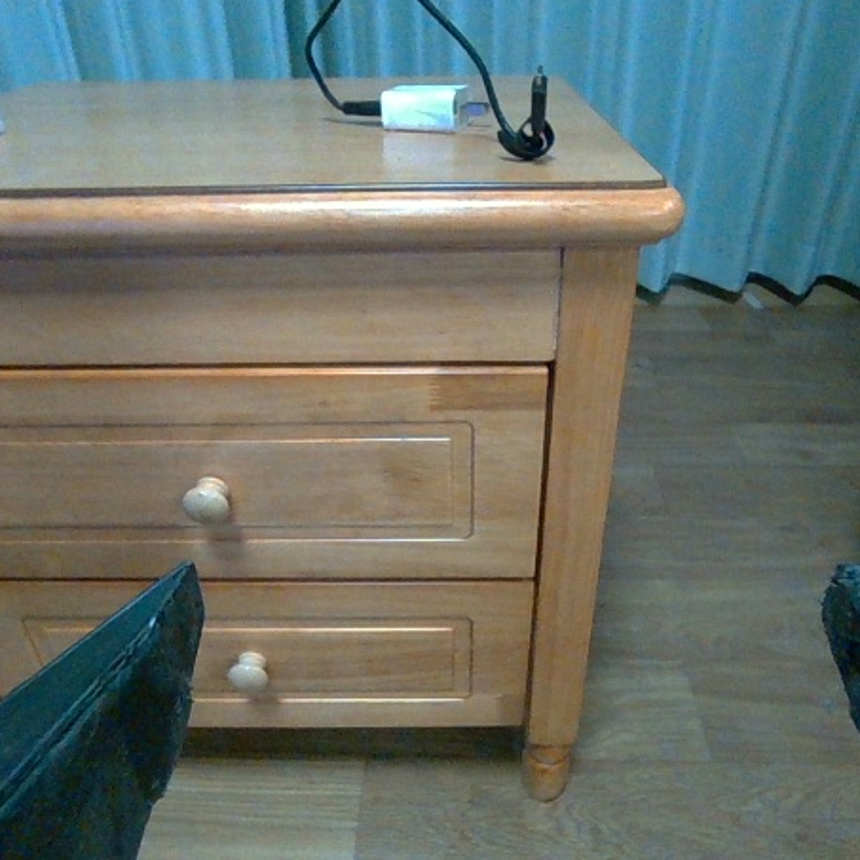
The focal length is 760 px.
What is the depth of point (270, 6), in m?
1.14
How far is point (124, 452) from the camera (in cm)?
41.5
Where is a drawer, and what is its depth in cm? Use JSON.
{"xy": [29, 471], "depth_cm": 42.3}
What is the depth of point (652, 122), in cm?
127.1
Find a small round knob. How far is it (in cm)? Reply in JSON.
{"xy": [205, 504], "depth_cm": 41.0}
